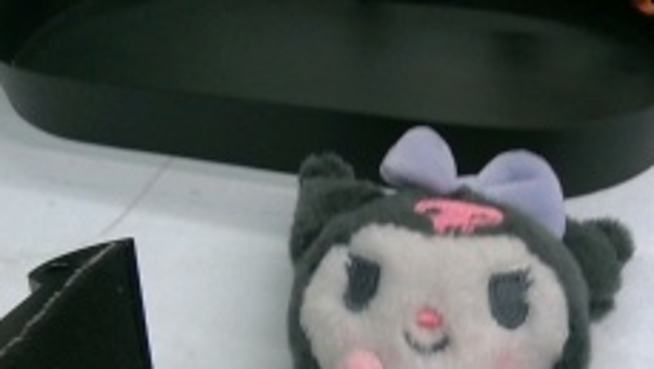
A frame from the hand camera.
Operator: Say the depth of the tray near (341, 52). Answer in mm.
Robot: Roughly 281mm from the viewpoint.
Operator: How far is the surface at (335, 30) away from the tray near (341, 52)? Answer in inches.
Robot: Approximately 0.8in.
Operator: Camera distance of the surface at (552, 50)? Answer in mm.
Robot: That's 268mm.
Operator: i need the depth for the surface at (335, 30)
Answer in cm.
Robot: The camera is 29.6cm from the surface at (335, 30).
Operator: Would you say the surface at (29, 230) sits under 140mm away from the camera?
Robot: No
